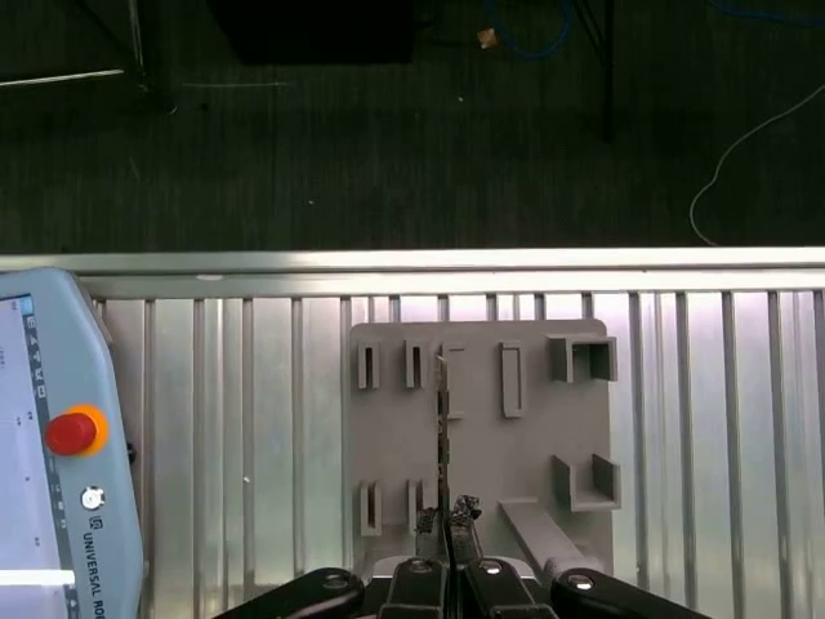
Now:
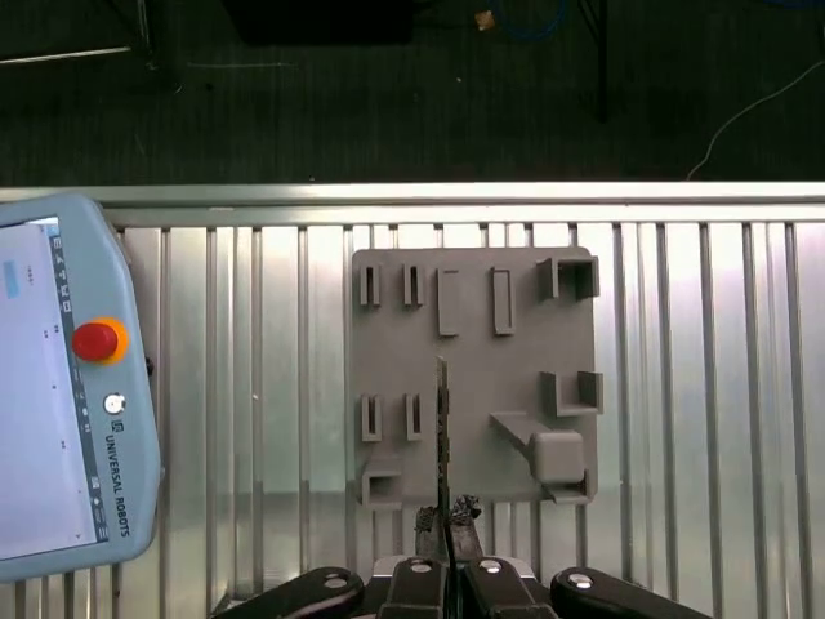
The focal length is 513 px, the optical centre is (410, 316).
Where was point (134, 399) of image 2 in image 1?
[114, 492]
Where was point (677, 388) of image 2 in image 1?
[698, 470]
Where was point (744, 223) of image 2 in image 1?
[770, 291]
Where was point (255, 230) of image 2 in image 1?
[246, 301]
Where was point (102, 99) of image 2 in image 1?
[95, 120]
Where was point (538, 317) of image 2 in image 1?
[549, 397]
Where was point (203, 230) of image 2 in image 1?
[189, 301]
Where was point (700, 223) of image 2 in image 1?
[723, 292]
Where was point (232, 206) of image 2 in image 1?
[221, 274]
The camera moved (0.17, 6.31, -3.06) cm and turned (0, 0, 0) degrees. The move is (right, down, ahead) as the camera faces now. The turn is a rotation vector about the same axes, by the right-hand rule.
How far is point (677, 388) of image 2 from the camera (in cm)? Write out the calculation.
Same point in image 1: (698, 470)
Lens distortion: small
Without the rotation = (698, 470) rotated by (0, 0, 0) degrees = (698, 470)
Parallax in y = 470 - 388 = 82 px
Pixels from centre = 470 - 316 = 154 px
Depth = (focal length * move down - pixels from centre * move ahead) / parallax = (513 * 6.31 - 154 * (-3.06)) / 82 = (3237.03 - (-471.24)) / 82 = 3708.27 / 82 = 45.2 cm
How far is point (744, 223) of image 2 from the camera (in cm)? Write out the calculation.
Same point in image 1: (770, 291)
Lens distortion: small
Without the rotation = (770, 291) rotated by (0, 0, 0) degrees = (770, 291)
Parallax in y = 291 - 223 = 68 px
Pixels from centre = 291 - 316 = -25 px
Depth = (focal length * move down - pixels from centre * move ahead) / parallax = (513 * 6.31 - (-25) * (-3.06)) / 68 = (3237.03 - 76.5) / 68 = 3160.53 / 68 = 46.5 cm
